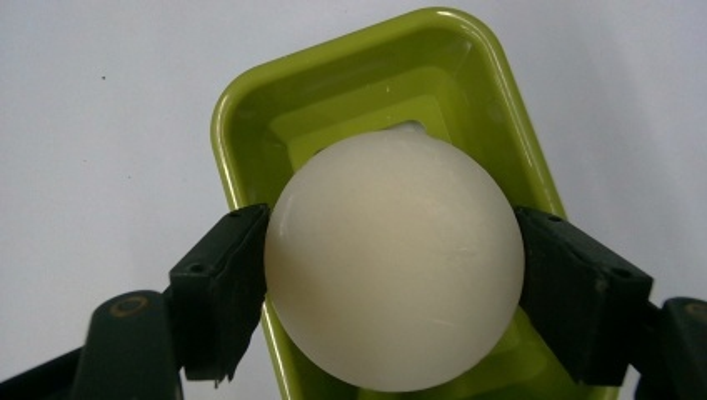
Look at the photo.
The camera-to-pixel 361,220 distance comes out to 7.5 centimeters.
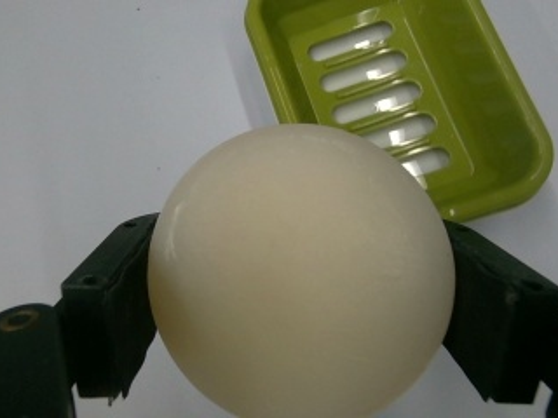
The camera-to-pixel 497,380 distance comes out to 7.1 centimeters.
